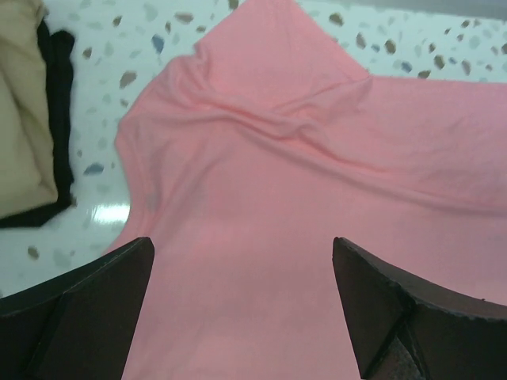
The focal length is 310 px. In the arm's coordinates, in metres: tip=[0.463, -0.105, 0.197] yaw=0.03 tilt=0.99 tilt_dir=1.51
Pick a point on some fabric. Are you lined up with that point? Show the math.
Fabric: at (264, 150)
Going straight down, the gripper lands at: (222, 240)
Error right in the image ≈ 0.044 m
Error up in the image ≈ 0.100 m
Image right, in the arm's axes = (cos(yaw), sin(yaw)) = (cos(0.03), sin(0.03)) = (1.000, 0.030)
Image up, in the arm's axes = (-sin(yaw), cos(yaw)) = (-0.030, 1.000)
Move = error right × image right + error up × image up = 0.044 × (1.000, 0.030) + 0.100 × (-0.030, 1.000) = (0.041, 0.101) m
New position = tip + move = (0.463, -0.105) + (0.041, 0.101) = (0.504, -0.004) m
Distance to move = √(0.041² + 0.101²) = 0.109 m
Lined up (within 0.02 m)? 0.109 ≥ 0.02, so no
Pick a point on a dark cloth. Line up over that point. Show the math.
Dark cloth: at (55, 47)
Going straight down, the gripper lands at: (222, 240)
Error right in the image ≈ -0.173 m
Error up in the image ≈ 0.192 m
Image right, in the arm's axes = (cos(yaw), sin(yaw)) = (cos(0.03), sin(0.03)) = (1.000, 0.030)
Image up, in the arm's axes = (-sin(yaw), cos(yaw)) = (-0.030, 1.000)
Move = error right × image right + error up × image up = -0.173 × (1.000, 0.030) + 0.192 × (-0.030, 1.000) = (-0.179, 0.187) m
New position = tip + move = (0.463, -0.105) + (-0.179, 0.187) = (0.284, 0.082) m
Distance to move = √((-0.179)² + 0.187²) = 0.259 m
Lined up before moving (within 0.02 m)? 0.259 ≥ 0.02, so no
